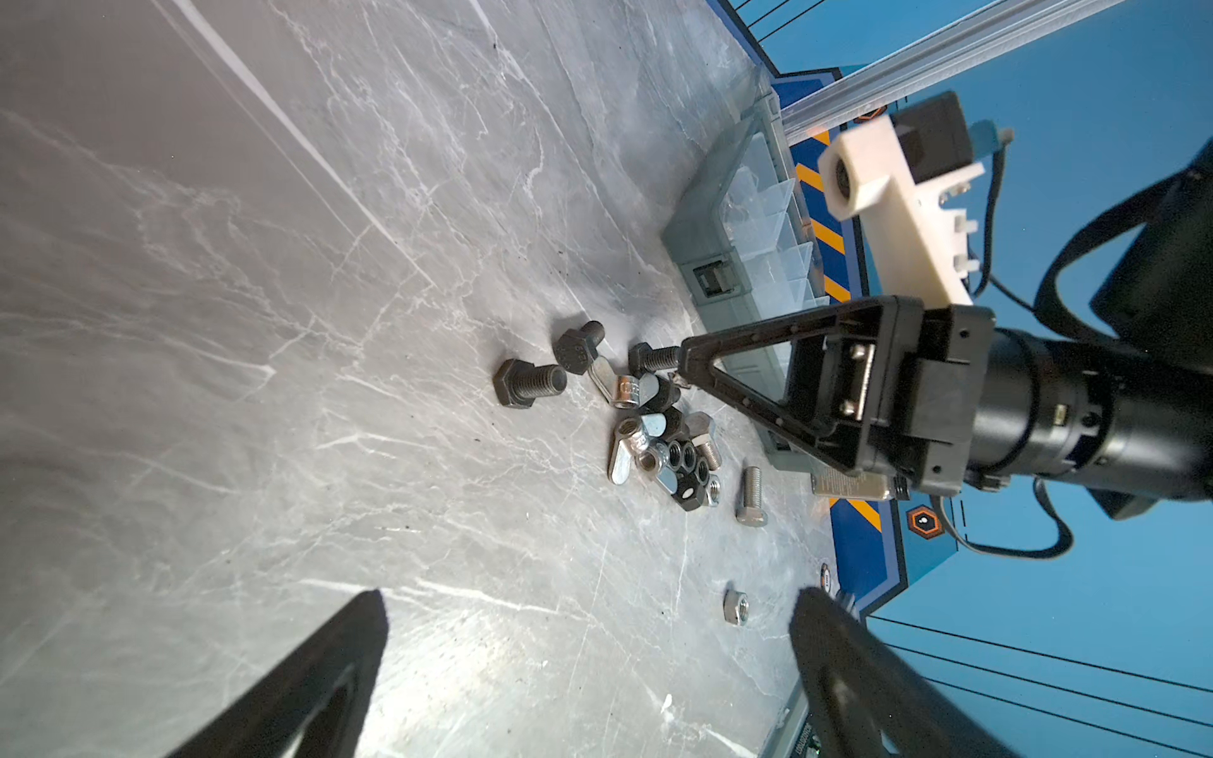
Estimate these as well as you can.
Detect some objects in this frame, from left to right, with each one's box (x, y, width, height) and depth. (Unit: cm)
1. black hex bolt: [493, 358, 74, 50], 20.2 cm
2. black hex bolt: [553, 320, 52, 55], 23.0 cm
3. black metal nut: [671, 472, 37, 40], 31.3 cm
4. silver metal nut: [723, 589, 25, 37], 36.1 cm

